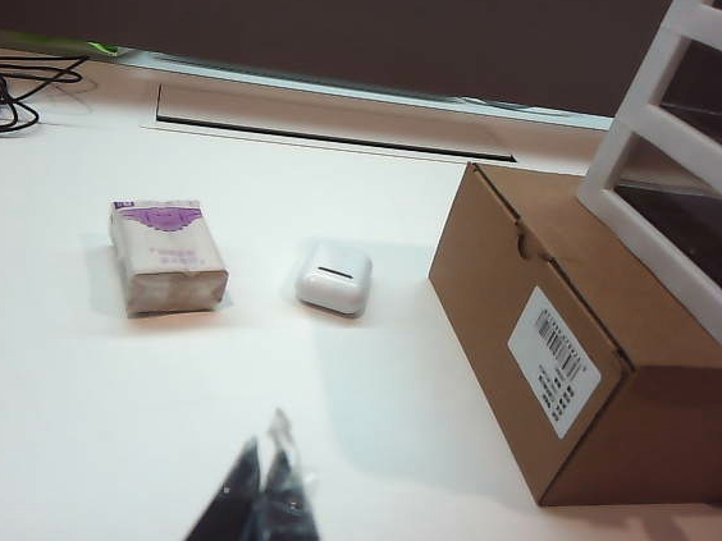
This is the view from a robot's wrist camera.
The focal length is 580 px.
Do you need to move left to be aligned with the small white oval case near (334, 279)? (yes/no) no
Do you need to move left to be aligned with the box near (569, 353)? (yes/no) no
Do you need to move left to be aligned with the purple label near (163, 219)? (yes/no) yes
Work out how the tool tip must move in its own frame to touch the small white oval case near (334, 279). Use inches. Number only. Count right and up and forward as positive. 0.5, -4.2, 8.8
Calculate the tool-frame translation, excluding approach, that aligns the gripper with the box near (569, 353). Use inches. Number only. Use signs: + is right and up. 4.5, -3.4
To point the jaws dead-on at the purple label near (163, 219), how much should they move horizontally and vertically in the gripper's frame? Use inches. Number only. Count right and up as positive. -3.5, -3.1
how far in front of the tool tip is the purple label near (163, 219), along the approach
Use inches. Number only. 9.5
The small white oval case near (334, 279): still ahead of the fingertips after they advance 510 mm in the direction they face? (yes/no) no
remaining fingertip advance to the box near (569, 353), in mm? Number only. 133
